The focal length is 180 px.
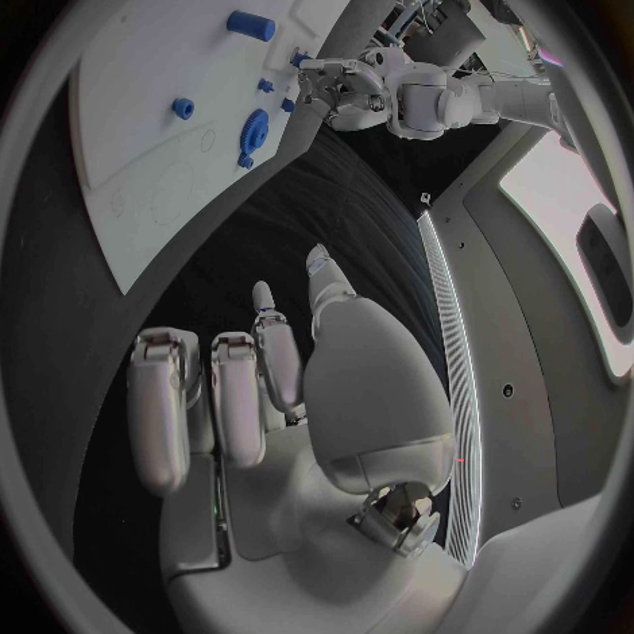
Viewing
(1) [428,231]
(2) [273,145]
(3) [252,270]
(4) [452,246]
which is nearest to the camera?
(2) [273,145]

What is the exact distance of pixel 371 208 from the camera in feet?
5.165

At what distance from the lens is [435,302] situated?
1.681 m

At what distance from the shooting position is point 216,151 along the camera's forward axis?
172 mm

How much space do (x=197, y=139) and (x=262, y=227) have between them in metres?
0.597

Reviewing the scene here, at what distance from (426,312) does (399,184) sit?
7.232 feet

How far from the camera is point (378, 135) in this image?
87.60 inches

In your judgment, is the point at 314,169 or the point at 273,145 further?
the point at 314,169

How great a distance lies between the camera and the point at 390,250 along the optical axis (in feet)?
4.618

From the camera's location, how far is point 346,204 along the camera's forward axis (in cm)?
126.5

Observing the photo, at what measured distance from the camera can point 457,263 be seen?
1.651 metres

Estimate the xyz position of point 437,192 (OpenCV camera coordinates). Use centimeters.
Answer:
(215.8, -178.4, 254.0)

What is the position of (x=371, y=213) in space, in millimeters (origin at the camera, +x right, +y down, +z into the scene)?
(498, -752, 1511)

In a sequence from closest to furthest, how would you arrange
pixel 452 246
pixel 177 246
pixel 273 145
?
pixel 177 246 → pixel 273 145 → pixel 452 246

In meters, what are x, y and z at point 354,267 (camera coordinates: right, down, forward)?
(0.202, -0.215, 0.964)

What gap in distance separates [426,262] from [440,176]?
60.83 inches

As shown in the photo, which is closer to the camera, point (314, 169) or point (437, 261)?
point (314, 169)

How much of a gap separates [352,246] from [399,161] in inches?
96.79

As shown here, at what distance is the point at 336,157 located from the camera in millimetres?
1710

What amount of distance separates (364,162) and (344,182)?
1501mm

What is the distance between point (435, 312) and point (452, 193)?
2051 millimetres

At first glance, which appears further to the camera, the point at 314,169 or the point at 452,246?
the point at 452,246

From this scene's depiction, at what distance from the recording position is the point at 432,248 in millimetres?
2213
